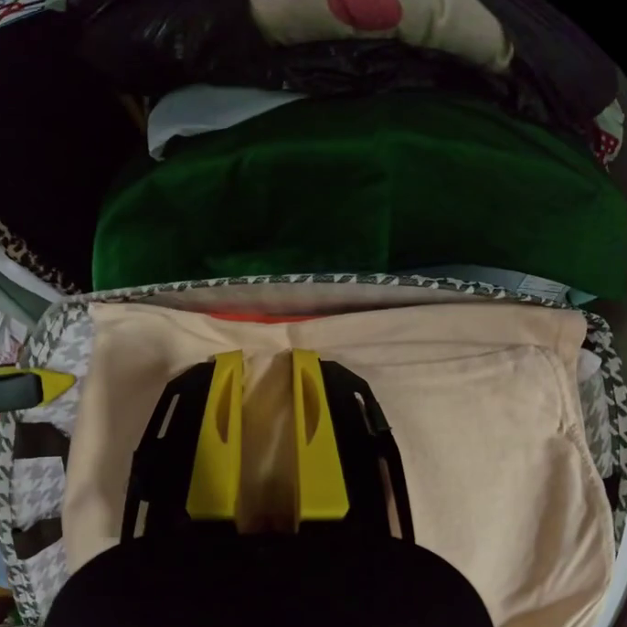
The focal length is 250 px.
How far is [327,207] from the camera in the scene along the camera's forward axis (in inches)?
9.10

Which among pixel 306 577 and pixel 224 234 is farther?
pixel 224 234

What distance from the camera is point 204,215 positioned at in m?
0.25

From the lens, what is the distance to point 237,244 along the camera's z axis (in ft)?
0.88

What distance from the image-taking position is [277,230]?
0.833 ft

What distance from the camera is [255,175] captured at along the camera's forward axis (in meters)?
0.21

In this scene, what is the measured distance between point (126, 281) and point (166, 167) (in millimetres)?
157

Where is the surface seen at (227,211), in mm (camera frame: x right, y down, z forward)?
(-83, -106, 243)

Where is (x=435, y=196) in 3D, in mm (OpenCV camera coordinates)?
(106, -103, 202)

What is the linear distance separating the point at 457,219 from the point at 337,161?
0.11 m

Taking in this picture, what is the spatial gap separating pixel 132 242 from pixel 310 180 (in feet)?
0.73

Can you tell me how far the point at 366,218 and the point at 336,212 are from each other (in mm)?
28

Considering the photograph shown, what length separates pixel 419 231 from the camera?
22.8 centimetres

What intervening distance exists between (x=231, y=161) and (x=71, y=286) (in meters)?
0.40

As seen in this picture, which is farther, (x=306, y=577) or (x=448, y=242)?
(x=448, y=242)

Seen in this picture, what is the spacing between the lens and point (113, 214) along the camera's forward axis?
24.4 cm

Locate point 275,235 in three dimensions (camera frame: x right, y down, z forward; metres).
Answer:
(-0.037, -0.080, 0.257)

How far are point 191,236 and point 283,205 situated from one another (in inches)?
4.35

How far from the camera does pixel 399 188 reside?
0.21 meters

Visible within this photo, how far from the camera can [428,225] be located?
0.22 meters
